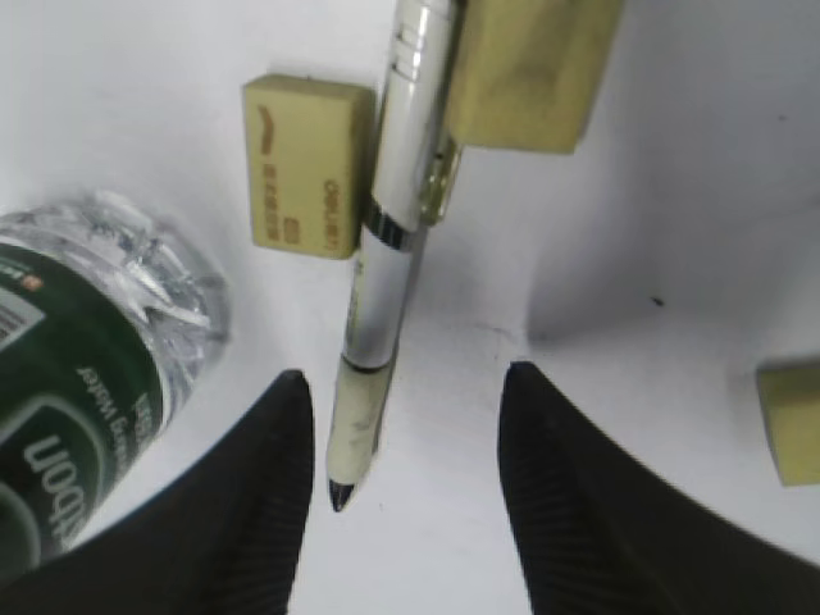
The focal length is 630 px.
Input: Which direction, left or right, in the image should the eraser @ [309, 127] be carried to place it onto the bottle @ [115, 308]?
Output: left
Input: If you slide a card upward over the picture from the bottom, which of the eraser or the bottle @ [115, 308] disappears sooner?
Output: the bottle
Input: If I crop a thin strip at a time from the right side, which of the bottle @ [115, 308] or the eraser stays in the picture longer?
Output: the bottle
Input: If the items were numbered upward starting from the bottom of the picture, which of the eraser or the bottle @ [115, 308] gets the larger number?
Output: the eraser
